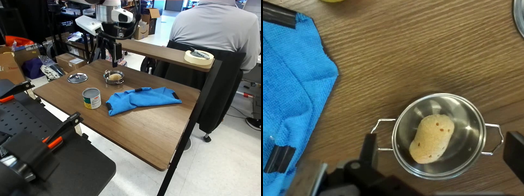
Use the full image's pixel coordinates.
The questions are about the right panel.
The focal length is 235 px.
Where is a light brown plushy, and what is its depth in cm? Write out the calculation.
Pixel: (432, 139)
Endpoints: (421, 164), (442, 114)
Size in the image = √((442 - 421)² + (164 - 114)²) = 54 px
Real size ≈ 6.2 cm
Depth = focal length × real size / size in the image = 235 × 6.2 / 54 = 27.0 cm
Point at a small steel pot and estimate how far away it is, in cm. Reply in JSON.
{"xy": [469, 150], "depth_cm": 27.2}
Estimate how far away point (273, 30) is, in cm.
23.8
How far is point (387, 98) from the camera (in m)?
0.271
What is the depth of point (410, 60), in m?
0.259
